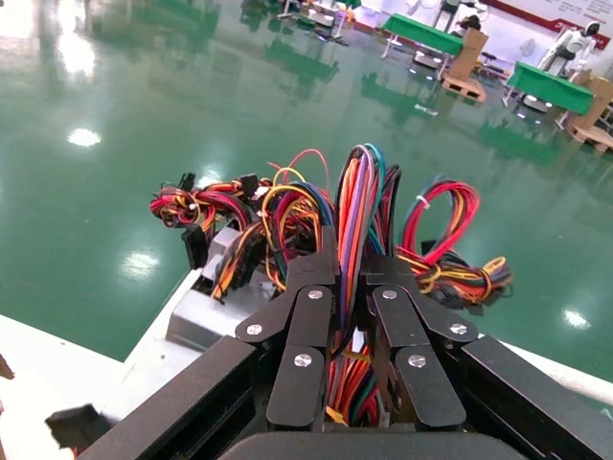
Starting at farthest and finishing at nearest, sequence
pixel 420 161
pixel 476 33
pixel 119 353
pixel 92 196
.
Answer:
pixel 476 33 > pixel 420 161 > pixel 92 196 > pixel 119 353

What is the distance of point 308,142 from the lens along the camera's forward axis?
3104 mm

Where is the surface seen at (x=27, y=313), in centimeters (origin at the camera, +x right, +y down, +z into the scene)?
(-92.0, 27.7, 138.9)

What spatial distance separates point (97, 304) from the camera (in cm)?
149.9

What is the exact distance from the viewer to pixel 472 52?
5630mm

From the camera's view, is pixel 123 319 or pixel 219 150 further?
pixel 219 150

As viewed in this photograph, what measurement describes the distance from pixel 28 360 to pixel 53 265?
3.722 ft

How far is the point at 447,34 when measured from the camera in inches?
223.13

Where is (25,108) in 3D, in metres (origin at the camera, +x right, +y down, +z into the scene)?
(-1.571, -0.677, 2.368)

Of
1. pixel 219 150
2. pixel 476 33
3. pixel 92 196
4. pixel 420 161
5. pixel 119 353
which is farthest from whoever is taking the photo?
pixel 476 33

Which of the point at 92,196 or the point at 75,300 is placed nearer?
the point at 75,300

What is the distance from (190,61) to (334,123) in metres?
1.389

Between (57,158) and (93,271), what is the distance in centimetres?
82.7

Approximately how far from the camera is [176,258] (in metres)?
1.792

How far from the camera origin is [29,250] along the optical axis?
1603mm

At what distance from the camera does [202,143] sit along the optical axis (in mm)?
2648

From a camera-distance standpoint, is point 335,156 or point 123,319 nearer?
point 123,319

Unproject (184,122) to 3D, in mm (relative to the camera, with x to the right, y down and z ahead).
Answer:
(-804, -711, 2784)

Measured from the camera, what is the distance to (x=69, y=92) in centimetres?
265.2

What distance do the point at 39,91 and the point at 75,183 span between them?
99.0 centimetres

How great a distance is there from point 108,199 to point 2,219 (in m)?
0.417

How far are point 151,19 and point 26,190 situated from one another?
321.1 cm

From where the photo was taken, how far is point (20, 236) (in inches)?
64.88
